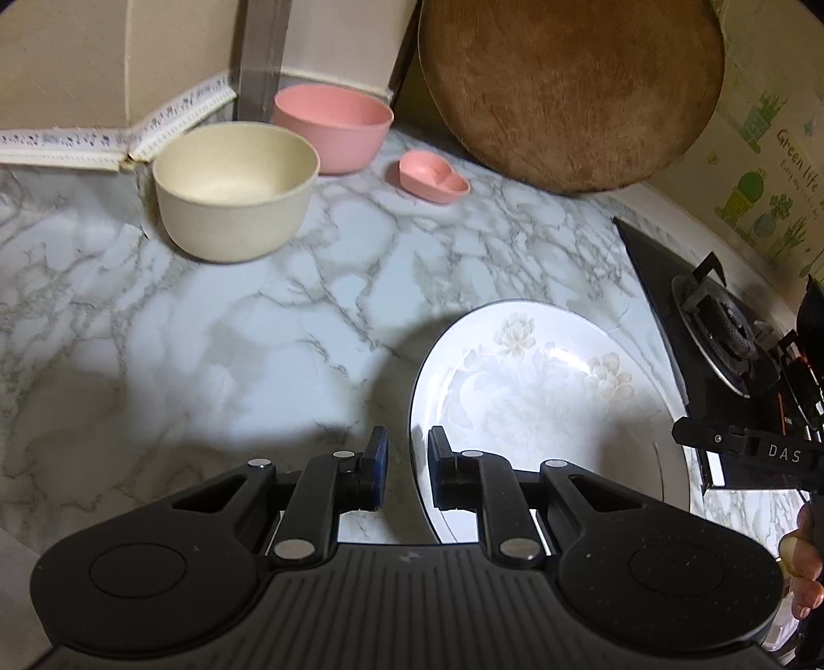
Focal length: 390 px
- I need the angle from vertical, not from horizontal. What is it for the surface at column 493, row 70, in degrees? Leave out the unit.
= 3
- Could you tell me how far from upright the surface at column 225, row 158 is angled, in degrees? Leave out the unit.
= 12
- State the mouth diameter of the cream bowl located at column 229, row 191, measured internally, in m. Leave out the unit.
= 0.10
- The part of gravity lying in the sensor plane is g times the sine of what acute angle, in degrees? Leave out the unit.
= 42
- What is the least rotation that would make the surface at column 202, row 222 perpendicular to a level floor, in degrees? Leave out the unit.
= 6
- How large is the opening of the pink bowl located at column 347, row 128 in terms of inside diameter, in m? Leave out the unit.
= 0.10
